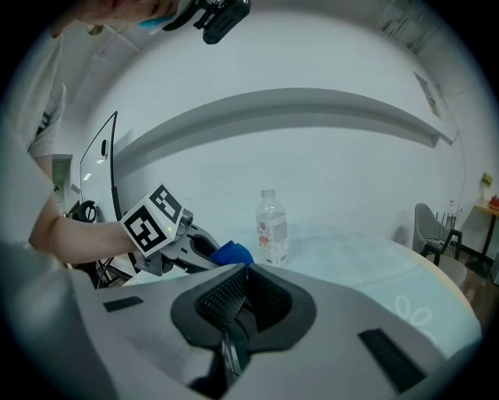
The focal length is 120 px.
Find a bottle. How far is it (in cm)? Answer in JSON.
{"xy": [270, 212], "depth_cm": 29.6}
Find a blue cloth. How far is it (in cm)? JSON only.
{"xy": [231, 253], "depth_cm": 20.2}
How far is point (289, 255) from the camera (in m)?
0.378
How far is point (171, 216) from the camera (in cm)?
14.8
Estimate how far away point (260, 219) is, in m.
0.309
